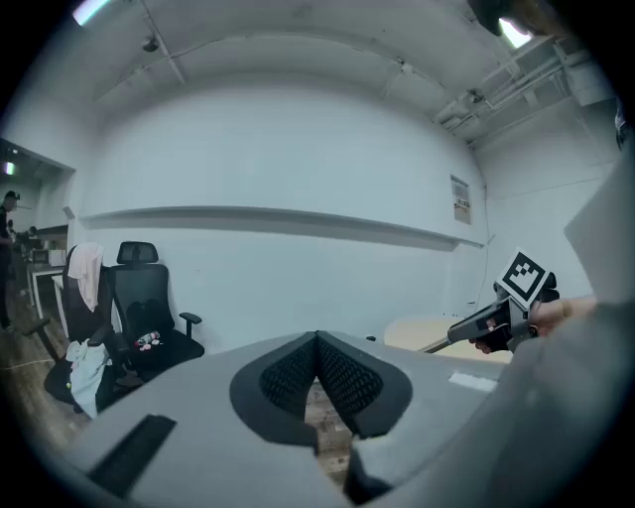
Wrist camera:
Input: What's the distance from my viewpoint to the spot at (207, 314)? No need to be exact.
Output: 41 in
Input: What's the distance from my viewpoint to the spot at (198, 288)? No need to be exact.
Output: 40 in
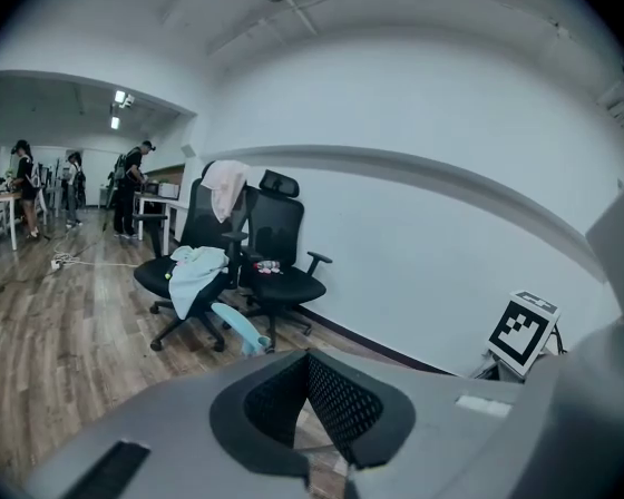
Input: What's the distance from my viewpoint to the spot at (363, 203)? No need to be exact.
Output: 49 in
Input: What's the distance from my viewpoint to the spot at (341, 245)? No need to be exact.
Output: 53 in
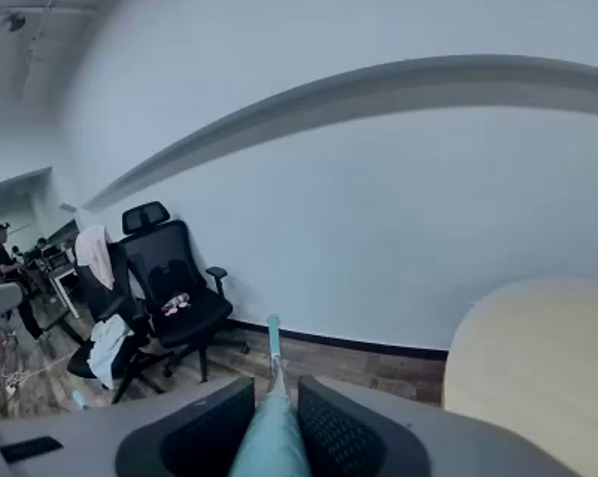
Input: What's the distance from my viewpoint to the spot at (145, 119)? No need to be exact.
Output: 47 in
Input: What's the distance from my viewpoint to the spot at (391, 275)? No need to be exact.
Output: 44 in
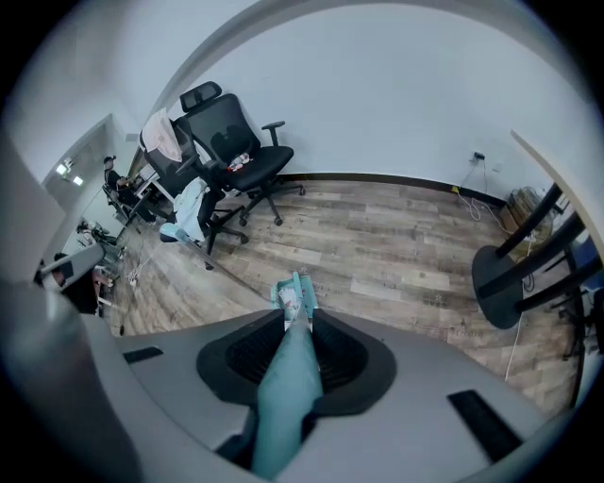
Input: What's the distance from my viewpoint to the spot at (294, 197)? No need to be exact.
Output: 52 in
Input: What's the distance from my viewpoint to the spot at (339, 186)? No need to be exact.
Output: 49 in
